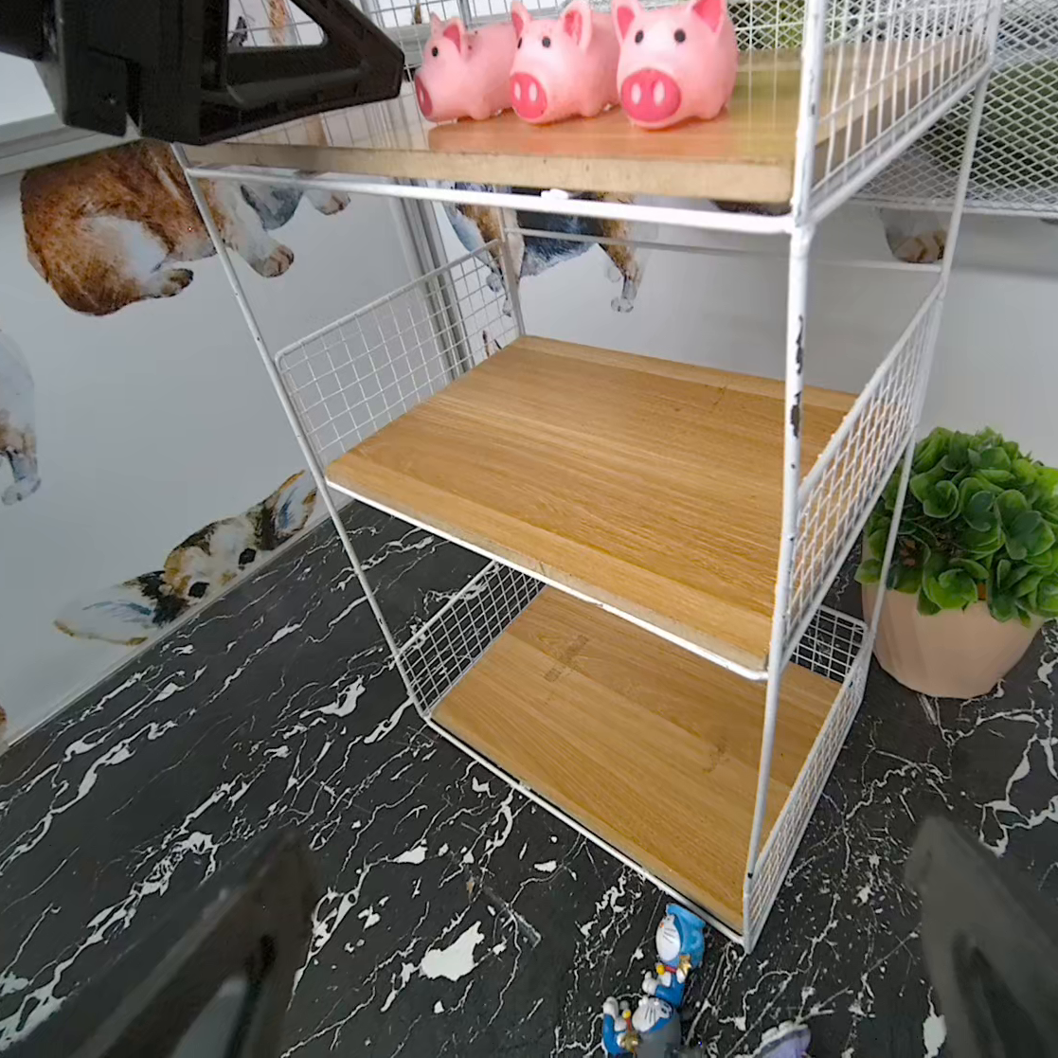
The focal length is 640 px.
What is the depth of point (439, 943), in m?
0.42
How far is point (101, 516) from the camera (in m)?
0.65
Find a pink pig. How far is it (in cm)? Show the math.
Position in the image: (675, 73)
Edges: (619, 60), (737, 49)
Size in pixels = sqrt((737 - 619)**2 + (60 - 49)**2) = 119 px
Physical size ~ 3.3 cm
Depth = focal length * physical size / size in pixels = 640 * 3.3 / 119 = 17.7 cm
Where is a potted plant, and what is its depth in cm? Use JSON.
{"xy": [997, 543], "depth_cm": 38.2}
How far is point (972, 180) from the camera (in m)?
0.36
